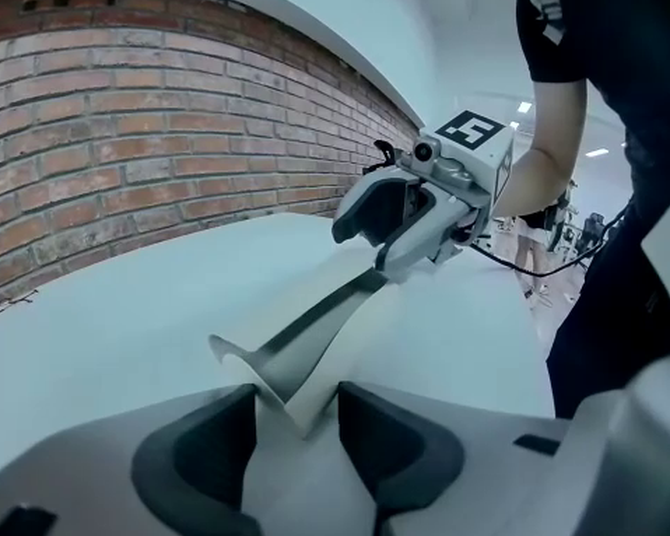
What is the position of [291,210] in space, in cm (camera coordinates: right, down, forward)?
(-17.0, -23.4, 82.2)

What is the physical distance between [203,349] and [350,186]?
3.816 feet

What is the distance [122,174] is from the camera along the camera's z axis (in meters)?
0.308

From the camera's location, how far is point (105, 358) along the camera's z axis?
0.317 feet

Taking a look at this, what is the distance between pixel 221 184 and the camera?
21.32 inches

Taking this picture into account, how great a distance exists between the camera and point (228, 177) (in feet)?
1.817

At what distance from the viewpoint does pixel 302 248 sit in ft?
1.166

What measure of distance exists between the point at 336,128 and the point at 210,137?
2.115 ft

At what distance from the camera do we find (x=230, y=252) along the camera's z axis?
32.1 centimetres

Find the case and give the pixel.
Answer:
(309, 333)

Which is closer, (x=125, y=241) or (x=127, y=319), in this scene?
(x=127, y=319)

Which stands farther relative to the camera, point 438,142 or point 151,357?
point 438,142

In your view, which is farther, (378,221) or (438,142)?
(378,221)

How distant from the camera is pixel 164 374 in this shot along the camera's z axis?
104mm

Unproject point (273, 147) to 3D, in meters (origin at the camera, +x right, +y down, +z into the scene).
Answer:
(-0.199, -0.424, 0.660)

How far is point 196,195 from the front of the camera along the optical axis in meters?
0.484

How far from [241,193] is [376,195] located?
535 millimetres

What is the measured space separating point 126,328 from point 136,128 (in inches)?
19.30
